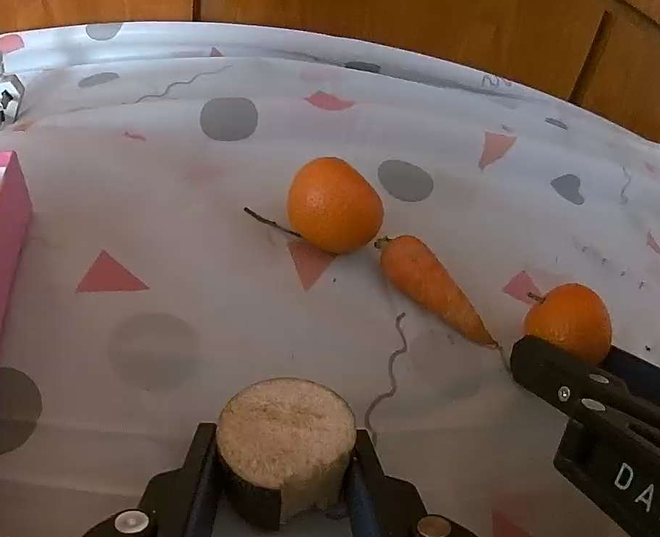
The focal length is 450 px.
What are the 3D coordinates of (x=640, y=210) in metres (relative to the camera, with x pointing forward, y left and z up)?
(0.296, -0.255, 0.055)

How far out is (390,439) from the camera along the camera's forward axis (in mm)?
126

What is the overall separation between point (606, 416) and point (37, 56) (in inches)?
15.99

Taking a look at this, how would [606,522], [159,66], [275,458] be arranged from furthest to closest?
[159,66] → [606,522] → [275,458]

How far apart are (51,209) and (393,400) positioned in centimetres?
15.7

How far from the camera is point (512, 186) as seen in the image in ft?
0.859

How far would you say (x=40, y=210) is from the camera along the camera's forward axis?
0.527 feet

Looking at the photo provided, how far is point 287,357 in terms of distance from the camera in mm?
140

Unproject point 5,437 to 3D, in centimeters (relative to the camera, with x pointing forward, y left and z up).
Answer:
(9.3, 9.1, -4.5)

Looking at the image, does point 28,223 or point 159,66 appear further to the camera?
point 159,66

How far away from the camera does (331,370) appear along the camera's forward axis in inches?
5.50

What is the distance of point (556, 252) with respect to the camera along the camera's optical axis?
0.227 metres

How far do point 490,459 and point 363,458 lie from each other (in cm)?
5.8

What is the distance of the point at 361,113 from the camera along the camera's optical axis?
0.778 feet

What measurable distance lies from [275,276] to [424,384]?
6.7 centimetres

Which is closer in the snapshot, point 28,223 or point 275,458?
point 275,458

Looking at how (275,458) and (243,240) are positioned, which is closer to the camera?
(275,458)

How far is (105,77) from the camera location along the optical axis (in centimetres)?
27.4

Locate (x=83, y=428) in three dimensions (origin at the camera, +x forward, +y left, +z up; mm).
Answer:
(104, 68, -44)

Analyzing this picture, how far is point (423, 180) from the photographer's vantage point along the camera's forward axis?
0.237 metres

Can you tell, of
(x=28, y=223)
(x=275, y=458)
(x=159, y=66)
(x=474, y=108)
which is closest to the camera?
(x=275, y=458)

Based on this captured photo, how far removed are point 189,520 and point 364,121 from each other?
217mm

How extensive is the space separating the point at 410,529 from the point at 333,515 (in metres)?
0.038
